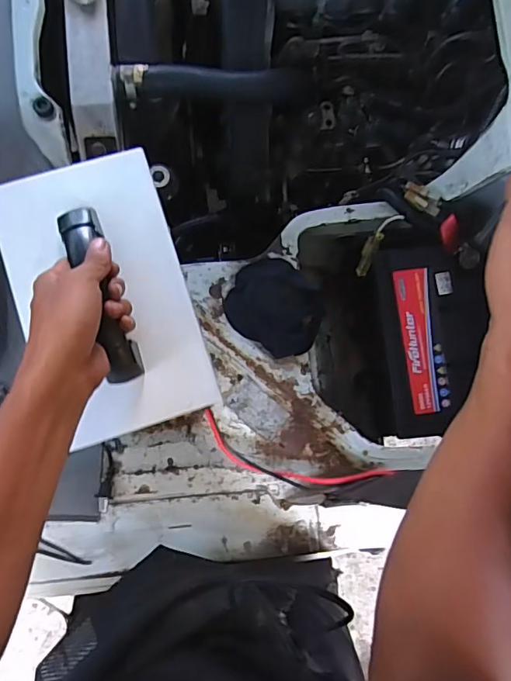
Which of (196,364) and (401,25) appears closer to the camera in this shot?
(196,364)

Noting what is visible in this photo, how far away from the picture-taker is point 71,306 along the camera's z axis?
386 mm

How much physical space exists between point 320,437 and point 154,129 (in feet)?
1.816

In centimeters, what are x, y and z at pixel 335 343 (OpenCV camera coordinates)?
(13.9, 0.5, 87.4)

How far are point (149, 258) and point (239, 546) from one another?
0.420 meters

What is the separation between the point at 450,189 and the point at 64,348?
560 millimetres

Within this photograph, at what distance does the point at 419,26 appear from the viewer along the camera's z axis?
0.795m

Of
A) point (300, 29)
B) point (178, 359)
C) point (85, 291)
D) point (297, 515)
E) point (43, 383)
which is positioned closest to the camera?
point (43, 383)

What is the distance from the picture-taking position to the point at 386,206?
0.733 meters

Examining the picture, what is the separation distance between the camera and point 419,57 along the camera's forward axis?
0.813 m

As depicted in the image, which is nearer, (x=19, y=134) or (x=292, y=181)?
(x=19, y=134)

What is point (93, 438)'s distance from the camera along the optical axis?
466 millimetres

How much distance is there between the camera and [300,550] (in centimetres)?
69.3

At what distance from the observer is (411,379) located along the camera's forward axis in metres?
0.703

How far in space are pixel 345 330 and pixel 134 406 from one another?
19.17 inches

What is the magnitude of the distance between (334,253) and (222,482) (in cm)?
41.9

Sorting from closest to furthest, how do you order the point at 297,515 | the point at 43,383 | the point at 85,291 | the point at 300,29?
the point at 43,383 < the point at 85,291 < the point at 297,515 < the point at 300,29

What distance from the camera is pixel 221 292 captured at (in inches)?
28.89

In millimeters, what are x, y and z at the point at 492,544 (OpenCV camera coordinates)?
(150, 130, 316)

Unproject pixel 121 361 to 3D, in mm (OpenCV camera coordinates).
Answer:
(-126, 20, 468)

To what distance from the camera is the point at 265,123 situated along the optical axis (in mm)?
763

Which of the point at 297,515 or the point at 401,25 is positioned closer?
the point at 297,515

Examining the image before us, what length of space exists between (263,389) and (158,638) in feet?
1.198
